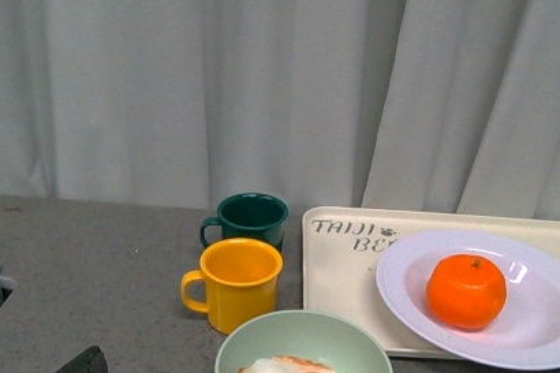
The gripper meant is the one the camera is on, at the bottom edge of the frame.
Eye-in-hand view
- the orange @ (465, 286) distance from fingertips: 44 cm.
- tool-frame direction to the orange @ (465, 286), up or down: Down.
